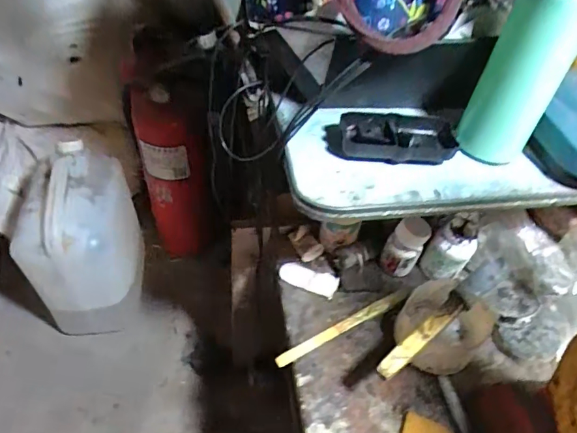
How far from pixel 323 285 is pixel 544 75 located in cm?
32.0

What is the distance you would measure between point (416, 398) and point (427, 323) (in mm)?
94

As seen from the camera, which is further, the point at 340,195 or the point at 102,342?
the point at 102,342

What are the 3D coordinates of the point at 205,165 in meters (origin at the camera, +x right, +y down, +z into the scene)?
(-0.145, -0.090, 0.804)

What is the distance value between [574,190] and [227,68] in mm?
376

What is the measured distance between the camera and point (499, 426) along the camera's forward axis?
429 mm

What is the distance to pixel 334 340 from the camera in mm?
515

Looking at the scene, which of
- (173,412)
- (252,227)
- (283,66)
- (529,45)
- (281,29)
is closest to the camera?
(529,45)

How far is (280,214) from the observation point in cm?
59.5

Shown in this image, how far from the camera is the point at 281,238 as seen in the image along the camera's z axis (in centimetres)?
61.3

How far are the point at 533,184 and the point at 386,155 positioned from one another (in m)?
0.149

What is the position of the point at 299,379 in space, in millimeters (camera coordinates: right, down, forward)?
(12, 175, 488)

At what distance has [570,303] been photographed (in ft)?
1.769

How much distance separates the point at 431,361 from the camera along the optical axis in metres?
0.481

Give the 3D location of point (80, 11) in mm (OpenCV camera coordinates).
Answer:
(-414, -409, 914)

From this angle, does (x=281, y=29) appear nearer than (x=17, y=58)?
Yes

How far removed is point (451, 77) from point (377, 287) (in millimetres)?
260

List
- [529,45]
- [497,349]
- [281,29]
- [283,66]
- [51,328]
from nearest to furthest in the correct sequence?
1. [529,45]
2. [281,29]
3. [283,66]
4. [497,349]
5. [51,328]

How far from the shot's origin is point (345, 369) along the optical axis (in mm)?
501

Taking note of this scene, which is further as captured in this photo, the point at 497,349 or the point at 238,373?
the point at 238,373

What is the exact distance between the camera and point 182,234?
3.171 feet

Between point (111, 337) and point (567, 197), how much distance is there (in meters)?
0.825

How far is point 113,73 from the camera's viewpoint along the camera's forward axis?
0.897m
